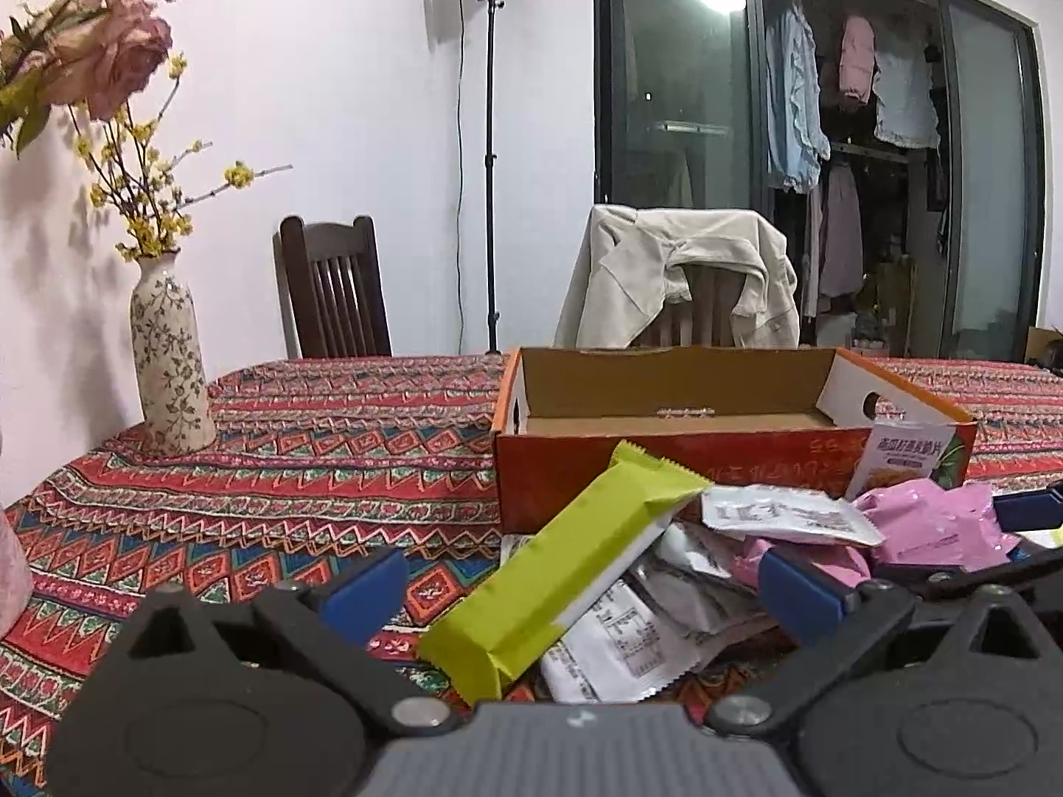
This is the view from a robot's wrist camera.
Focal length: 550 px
(1) Which side of the flowered vase do I nudge, left or right, so it ends up closer to the middle of the image?
Solution: left
(2) After the lime-green bar and the flowered vase trade places, the flowered vase ends up on which side of where it started in the image, right or left?
Solution: right
